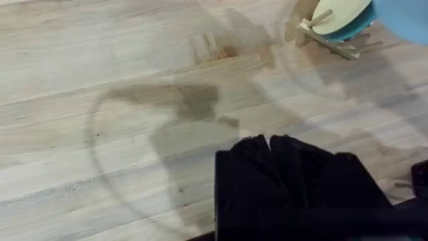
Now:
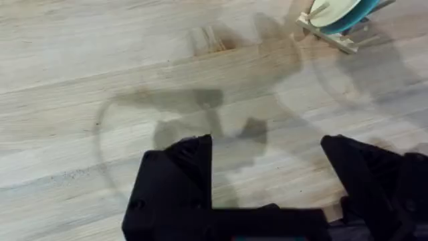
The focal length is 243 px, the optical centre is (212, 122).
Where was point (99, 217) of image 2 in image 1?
[102, 229]
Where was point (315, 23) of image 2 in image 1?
[317, 30]
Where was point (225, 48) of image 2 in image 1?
[227, 55]
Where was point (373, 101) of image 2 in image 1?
[376, 106]
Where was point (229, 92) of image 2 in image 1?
[231, 100]
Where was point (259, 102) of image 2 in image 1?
[261, 109]
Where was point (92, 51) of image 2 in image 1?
[92, 61]
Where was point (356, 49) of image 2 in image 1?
[357, 55]
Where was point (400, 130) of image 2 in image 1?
[401, 134]
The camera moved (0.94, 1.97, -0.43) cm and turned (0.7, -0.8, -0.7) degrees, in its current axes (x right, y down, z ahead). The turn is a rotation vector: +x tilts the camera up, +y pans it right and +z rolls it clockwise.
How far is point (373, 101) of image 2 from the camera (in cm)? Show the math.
Match in image 1: (376, 106)
Lens distortion: small
Without the rotation = (376, 106) rotated by (-0.7, 0.8, 0.7) degrees = (381, 111)
Shift in y = 111 - 101 = 10 px
Pixels from centre = 111 - 122 = -11 px
Depth = (focal length * move down - pixels from centre * move ahead) / shift = (243 * 1.97 - (-11) * (-0.43)) / 10 = (478.71 - 4.73) / 10 = 473.98 / 10 = 47.4 cm
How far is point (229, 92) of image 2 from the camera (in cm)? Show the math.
Match in image 1: (231, 100)
Lens distortion: small
Without the rotation = (231, 100) rotated by (-0.7, 0.8, 0.7) degrees = (235, 103)
Shift in y = 103 - 92 = 11 px
Pixels from centre = 103 - 122 = -19 px
Depth = (focal length * move down - pixels from centre * move ahead) / shift = (243 * 1.97 - (-19) * (-0.43)) / 11 = (478.71 - 8.17) / 11 = 470.54 / 11 = 42.8 cm
